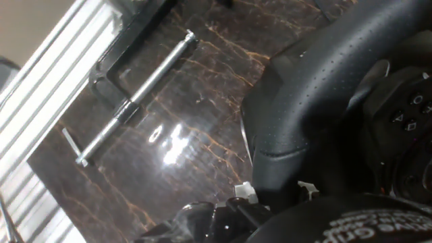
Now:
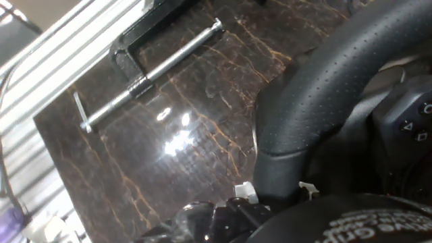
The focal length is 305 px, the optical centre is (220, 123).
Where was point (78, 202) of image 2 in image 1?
[90, 237]
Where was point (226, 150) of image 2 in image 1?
[223, 159]
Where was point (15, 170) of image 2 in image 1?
[20, 217]
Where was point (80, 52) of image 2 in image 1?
[60, 87]
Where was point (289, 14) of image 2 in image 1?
[257, 13]
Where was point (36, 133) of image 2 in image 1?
[33, 176]
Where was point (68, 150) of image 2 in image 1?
[69, 187]
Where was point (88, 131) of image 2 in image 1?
[85, 165]
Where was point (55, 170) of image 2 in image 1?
[60, 210]
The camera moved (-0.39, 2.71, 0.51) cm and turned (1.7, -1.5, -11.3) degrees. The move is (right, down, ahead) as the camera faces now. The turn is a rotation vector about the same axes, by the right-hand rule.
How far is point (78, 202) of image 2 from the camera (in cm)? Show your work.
In image 1: (90, 237)
Lens distortion: small
Without the rotation = (90, 237) rotated by (-1.7, 1.5, 11.3) degrees = (77, 219)
Parallax in y = 219 − 202 = 17 px
Pixels from centre = 219 − 123 = 96 px
Depth = (focal length × move down − pixels from centre × move ahead) ÷ parallax = (305 × 2.71 − 96 × 0.51) ÷ 17 = (826.55 − 48.96) ÷ 17 = 777.59 ÷ 17 = 45.7 cm
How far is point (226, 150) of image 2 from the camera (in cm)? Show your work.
In image 1: (223, 159)
Lens distortion: small
Without the rotation = (223, 159) rotated by (-1.7, 1.5, 11.3) degrees = (223, 169)
Parallax in y = 169 − 150 = 19 px
Pixels from centre = 169 − 123 = 46 px
Depth = (focal length × move down − pixels from centre × move ahead) ÷ parallax = (305 × 2.71 − 46 × 0.51) ÷ 19 = (826.55 − 23.46) ÷ 19 = 803.09 ÷ 19 = 42.3 cm
